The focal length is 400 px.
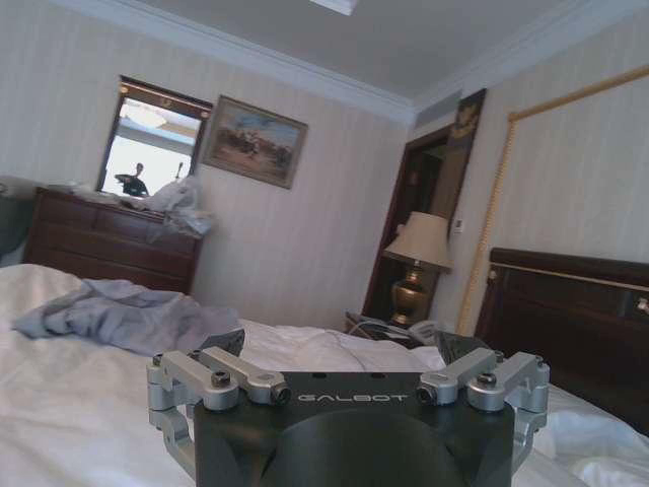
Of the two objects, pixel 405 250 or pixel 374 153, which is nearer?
pixel 405 250

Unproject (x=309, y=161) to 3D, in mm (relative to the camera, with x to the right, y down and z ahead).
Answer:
(-82, -736, 3469)

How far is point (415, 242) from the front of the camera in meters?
2.299

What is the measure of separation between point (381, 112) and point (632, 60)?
2.145 metres

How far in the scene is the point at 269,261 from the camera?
3.454 meters

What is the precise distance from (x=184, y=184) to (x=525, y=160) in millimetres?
2242

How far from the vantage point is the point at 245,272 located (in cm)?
341.6

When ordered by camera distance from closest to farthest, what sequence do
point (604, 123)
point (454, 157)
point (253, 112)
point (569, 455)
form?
point (569, 455) → point (604, 123) → point (454, 157) → point (253, 112)

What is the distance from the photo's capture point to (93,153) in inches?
121.75

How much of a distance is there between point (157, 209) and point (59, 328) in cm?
207.6

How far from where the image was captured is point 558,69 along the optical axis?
6.504 ft

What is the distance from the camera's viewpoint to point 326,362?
3.830 ft

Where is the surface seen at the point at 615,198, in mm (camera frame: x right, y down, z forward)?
(1129, -184, 1506)

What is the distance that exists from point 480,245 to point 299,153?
1802 mm

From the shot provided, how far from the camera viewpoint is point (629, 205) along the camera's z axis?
4.741ft

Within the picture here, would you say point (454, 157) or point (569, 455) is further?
point (454, 157)

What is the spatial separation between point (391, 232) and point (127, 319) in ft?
9.183

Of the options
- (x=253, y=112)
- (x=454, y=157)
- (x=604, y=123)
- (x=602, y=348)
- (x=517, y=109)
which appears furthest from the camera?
(x=253, y=112)

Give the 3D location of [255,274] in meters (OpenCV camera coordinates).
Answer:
(-0.552, 0.241, 3.434)

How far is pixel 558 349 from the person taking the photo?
5.039 feet

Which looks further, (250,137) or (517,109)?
(250,137)

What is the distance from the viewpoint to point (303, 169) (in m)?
3.461

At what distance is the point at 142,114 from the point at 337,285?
213.4cm
